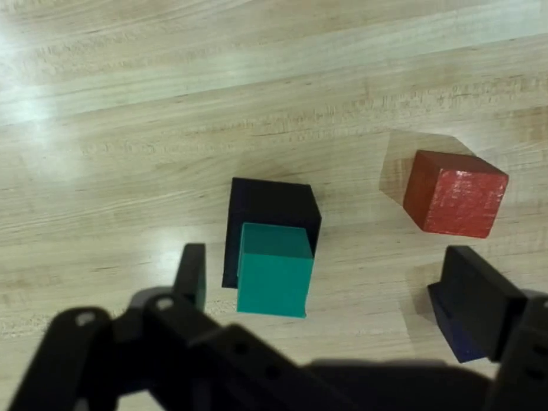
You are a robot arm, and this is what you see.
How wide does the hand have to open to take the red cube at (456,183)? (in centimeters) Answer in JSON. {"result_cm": 6.8}
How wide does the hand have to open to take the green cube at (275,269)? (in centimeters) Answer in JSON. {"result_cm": 4.5}
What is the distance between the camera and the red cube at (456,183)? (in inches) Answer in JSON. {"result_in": 12.1}
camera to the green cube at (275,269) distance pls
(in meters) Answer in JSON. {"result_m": 0.270}
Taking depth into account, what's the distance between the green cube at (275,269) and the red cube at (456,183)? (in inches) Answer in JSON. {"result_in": 5.8}
